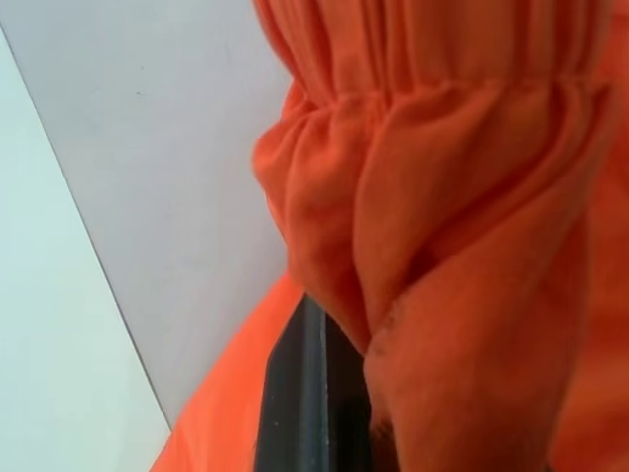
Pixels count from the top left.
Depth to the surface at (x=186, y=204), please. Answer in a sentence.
Its depth is about 272 mm.
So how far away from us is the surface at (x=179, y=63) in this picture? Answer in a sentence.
The depth is 289 mm.
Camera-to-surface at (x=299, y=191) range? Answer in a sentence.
I'd estimate 65 mm.
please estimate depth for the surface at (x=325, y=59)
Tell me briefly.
Somewhere near 67 mm.
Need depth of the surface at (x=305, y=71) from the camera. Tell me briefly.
Depth: 70 mm.
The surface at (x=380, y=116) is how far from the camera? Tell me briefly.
62 mm from the camera.
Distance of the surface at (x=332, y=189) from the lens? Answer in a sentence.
I'd estimate 63 mm.
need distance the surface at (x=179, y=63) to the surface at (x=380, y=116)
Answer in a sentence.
It's about 259 mm.
